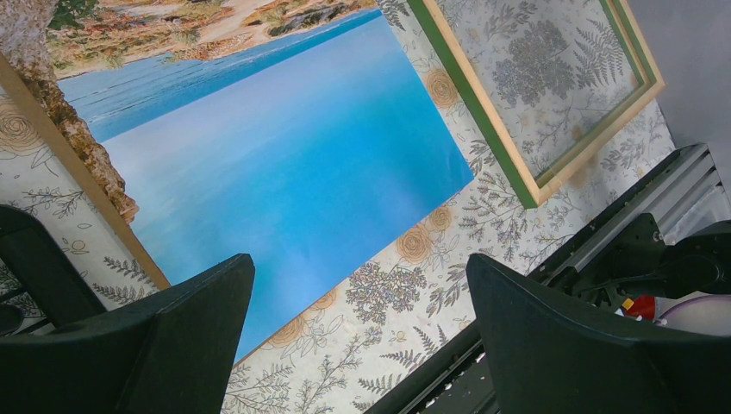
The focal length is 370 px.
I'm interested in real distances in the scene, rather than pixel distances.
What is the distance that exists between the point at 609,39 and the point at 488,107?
0.290 metres

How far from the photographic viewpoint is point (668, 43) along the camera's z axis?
580mm

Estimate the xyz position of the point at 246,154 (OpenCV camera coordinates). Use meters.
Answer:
(-0.102, -0.047, 0.312)

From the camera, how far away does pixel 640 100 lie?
522 millimetres

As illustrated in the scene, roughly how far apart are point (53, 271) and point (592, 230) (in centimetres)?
56.0

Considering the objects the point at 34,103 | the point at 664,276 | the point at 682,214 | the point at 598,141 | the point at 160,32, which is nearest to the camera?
the point at 34,103

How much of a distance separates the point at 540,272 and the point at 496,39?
0.940ft

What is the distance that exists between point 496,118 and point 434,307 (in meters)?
0.216

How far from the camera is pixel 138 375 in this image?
0.073 meters

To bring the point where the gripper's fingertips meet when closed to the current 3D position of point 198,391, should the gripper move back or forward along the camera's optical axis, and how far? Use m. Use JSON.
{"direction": "back", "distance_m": 0.050}

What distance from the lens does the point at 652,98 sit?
0.531 m

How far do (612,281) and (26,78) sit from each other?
2.002 ft

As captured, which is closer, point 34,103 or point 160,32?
point 34,103

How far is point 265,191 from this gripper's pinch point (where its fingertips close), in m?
0.189

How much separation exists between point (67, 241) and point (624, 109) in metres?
0.644

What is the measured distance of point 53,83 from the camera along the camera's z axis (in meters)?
0.263

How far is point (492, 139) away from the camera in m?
0.416

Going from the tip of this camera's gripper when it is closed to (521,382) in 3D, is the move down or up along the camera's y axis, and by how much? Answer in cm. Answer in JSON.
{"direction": "down", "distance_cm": 2.7}

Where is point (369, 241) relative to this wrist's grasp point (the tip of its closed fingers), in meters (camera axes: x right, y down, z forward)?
(0.004, 0.010, 0.200)

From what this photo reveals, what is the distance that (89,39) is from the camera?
10.80 inches

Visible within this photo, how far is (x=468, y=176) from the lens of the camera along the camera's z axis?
39.9 cm

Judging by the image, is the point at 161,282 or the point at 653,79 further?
the point at 653,79

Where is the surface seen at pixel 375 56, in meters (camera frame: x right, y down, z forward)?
(0.008, -0.155, 0.370)

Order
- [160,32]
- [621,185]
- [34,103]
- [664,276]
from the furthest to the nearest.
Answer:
[621,185], [664,276], [160,32], [34,103]

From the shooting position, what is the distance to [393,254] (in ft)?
1.190

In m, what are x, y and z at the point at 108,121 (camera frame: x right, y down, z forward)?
(-0.194, -0.067, 0.274)
